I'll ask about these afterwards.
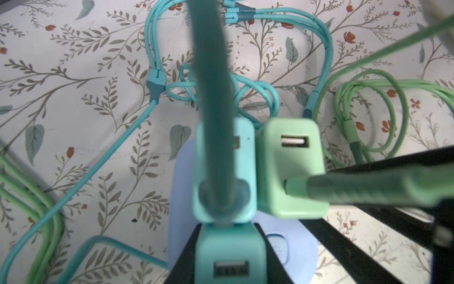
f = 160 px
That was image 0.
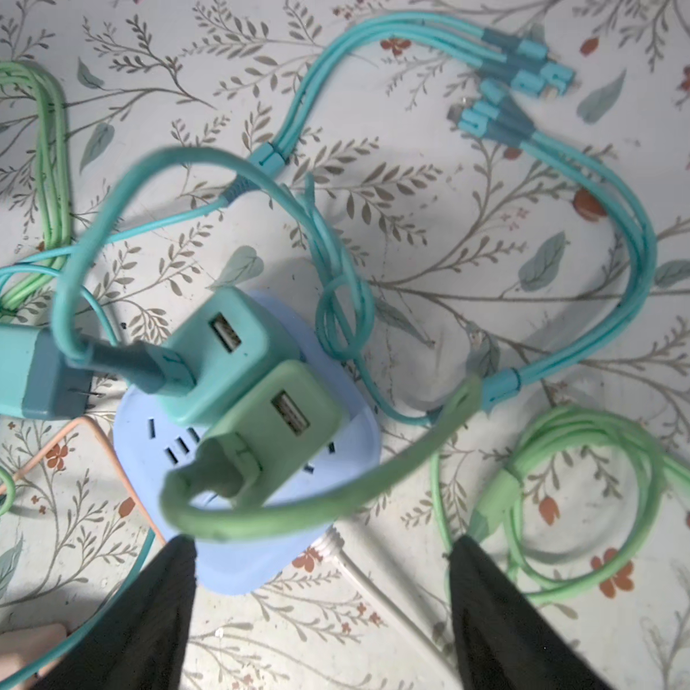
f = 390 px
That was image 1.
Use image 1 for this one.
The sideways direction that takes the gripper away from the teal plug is right.
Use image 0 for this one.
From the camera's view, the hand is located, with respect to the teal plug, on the right.
